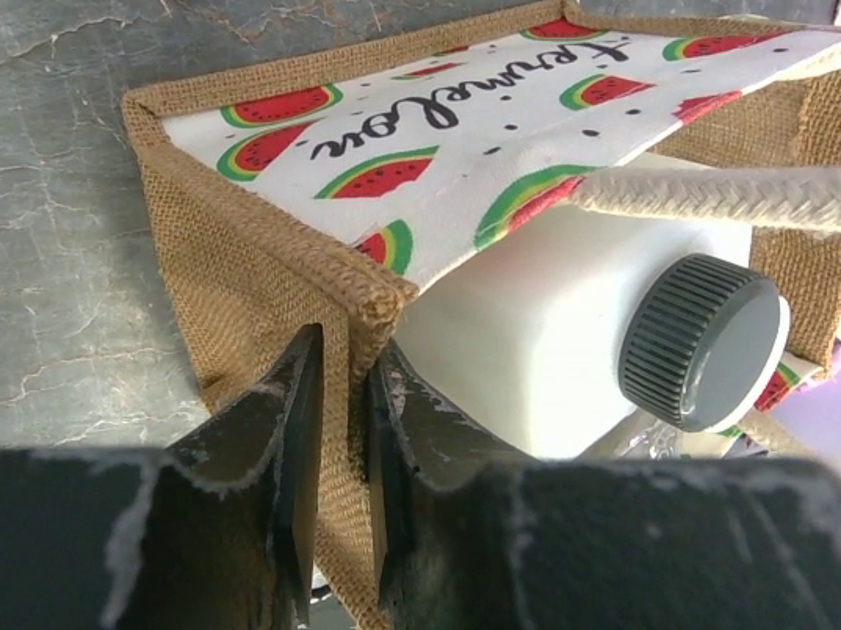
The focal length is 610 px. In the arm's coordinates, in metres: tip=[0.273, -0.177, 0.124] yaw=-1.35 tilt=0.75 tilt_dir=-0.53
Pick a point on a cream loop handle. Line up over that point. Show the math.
Cream loop handle: pixel (718, 195)
Spot straight below the gripper: (186, 220)
Error right in the image: about 0.035 m
Error up in the image: about 0.043 m
Image right, in the arm's axes = (cos(yaw), sin(yaw)) = (cos(-1.35), sin(-1.35)) = (0.219, -0.976)
Image up, in the arm's axes = (-sin(yaw), cos(yaw)) = (0.976, 0.219)
Move = error right * image right + error up * image up = 0.035 * (0.219, -0.976) + 0.043 * (0.976, 0.219) = (0.050, -0.025) m
Goal = tip + move = (0.273, -0.177) + (0.050, -0.025) = (0.323, -0.202) m
Distance to move = sqrt(0.050^2 + (-0.025)^2) = 0.056 m
Lined up before moving (within 0.02 m)? 0.056 >= 0.02, so no
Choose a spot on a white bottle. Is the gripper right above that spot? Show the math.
White bottle: pixel (545, 336)
Spot straight below the gripper: (186, 220)
Error right in the image: about 0.018 m
Error up in the image: about 0.014 m (measured in the arm's xy plane; from this camera angle, the point appears below the landing spot)
Image right, in the arm's axes = (cos(yaw), sin(yaw)) = (cos(-1.35), sin(-1.35)) = (0.219, -0.976)
Image up, in the arm's axes = (-sin(yaw), cos(yaw)) = (0.976, 0.219)
Move = error right * image right + error up * image up = 0.018 * (0.219, -0.976) + 0.014 * (0.976, 0.219) = (0.018, -0.015) m
Goal = tip + move = (0.273, -0.177) + (0.018, -0.015) = (0.291, -0.192) m
Distance to move = sqrt(0.018^2 + (-0.015)^2) = 0.023 m
Lined up (within 0.02 m)? 0.023 >= 0.02, so no
